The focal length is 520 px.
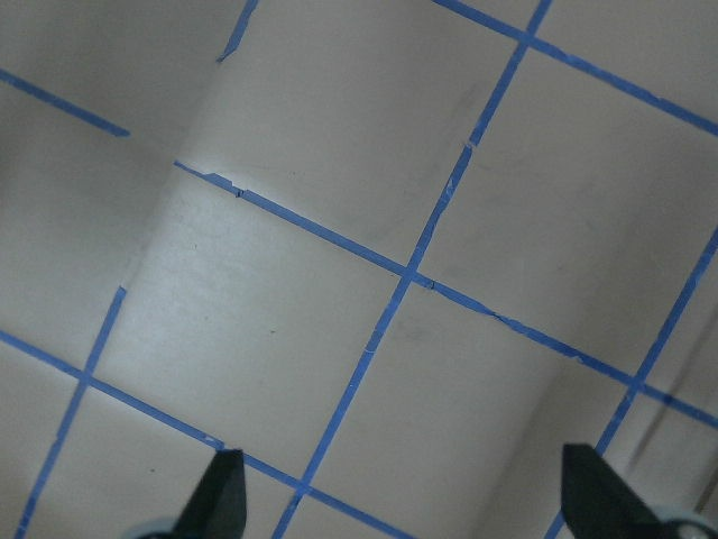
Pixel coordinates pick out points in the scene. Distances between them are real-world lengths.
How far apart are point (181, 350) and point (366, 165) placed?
0.844 ft

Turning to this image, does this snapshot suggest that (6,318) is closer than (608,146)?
No

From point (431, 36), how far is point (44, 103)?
0.379m

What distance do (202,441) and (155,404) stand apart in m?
0.060

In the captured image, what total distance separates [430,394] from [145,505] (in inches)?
12.38

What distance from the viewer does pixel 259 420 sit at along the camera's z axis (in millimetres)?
518

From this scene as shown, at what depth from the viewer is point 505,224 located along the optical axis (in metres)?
0.486

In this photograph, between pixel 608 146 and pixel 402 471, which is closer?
pixel 608 146

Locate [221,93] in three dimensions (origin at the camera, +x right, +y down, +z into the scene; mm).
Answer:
(-133, -167, 495)

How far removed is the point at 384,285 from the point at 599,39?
295 mm

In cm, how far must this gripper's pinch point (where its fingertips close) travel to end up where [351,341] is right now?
34.6

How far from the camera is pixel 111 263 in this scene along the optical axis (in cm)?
51.6

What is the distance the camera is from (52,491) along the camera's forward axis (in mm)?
541

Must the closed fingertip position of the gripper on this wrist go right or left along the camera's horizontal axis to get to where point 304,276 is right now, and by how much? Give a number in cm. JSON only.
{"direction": "left", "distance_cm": 6.7}

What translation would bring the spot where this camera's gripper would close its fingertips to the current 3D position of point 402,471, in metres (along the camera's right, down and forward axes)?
(0.028, 0.140, 0.352)

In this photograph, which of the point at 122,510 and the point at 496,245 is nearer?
the point at 496,245

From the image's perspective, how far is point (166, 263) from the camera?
51.2cm

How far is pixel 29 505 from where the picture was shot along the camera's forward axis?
544mm

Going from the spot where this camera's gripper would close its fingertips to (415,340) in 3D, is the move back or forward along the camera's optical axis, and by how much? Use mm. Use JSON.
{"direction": "forward", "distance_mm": 341}

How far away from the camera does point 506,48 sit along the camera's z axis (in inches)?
18.60

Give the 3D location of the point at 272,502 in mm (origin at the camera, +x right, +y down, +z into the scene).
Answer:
(-90, 234, 525)

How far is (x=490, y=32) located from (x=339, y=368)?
1.126 feet

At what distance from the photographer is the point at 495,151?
0.481 meters

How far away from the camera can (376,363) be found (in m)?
0.505

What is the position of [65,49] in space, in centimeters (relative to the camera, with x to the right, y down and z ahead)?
(-28.6, -21.2, 50.2)
